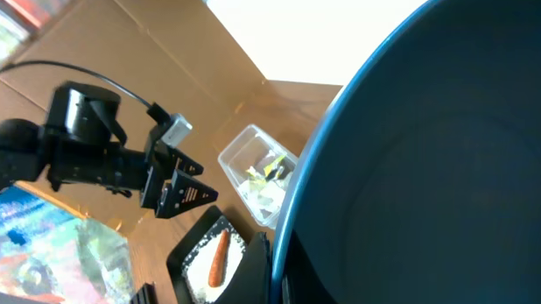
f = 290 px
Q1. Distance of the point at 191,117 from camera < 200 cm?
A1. yes

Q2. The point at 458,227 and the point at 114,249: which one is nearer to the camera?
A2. the point at 458,227

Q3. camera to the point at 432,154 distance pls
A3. around 12.2 cm

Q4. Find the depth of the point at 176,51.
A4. around 95.5 cm

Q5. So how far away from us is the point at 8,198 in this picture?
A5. around 84.7 cm

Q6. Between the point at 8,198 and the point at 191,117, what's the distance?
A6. around 60.5 cm

